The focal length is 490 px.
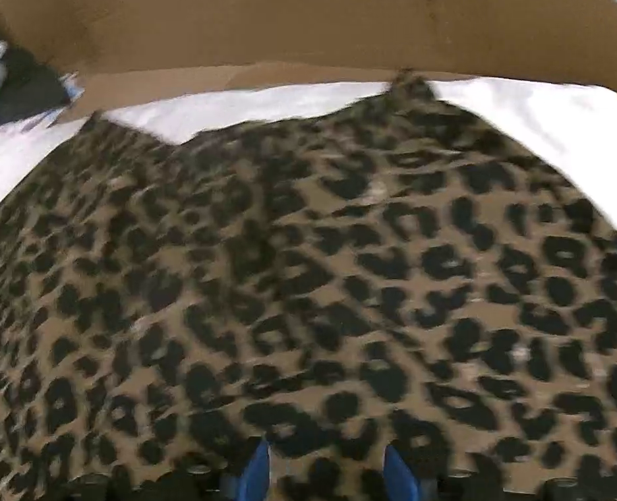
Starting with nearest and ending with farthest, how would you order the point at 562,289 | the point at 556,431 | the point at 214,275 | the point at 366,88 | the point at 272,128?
the point at 556,431 < the point at 562,289 < the point at 214,275 < the point at 272,128 < the point at 366,88

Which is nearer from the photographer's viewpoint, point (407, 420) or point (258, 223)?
point (407, 420)

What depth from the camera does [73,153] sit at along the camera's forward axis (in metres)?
0.37

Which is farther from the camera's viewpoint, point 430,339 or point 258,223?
point 258,223

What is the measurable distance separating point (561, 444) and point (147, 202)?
0.888ft

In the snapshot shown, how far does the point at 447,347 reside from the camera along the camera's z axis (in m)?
0.21

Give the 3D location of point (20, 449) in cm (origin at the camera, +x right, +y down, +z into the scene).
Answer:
(-15.8, 9.9, 21.6)

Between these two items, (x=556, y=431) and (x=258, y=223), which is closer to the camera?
(x=556, y=431)

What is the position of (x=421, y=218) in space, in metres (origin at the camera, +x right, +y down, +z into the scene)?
(0.055, -0.017, 0.239)

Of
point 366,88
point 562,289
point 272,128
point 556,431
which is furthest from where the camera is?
point 366,88

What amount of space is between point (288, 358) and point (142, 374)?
7.4cm

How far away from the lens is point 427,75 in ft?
1.28

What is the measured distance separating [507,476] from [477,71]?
31.7cm

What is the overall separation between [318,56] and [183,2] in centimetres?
17.2

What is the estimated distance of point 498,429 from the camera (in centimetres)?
17.4

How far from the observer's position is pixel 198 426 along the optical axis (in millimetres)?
203

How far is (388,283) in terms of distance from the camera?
0.23 meters

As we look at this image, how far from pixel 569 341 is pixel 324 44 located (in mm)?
351

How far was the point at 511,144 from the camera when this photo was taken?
0.26 metres

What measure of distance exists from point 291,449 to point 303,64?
0.38 m

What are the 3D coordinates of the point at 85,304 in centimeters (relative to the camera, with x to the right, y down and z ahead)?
(-12.7, 2.6, 25.8)

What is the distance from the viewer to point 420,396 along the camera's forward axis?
18.4 cm

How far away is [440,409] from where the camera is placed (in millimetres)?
181
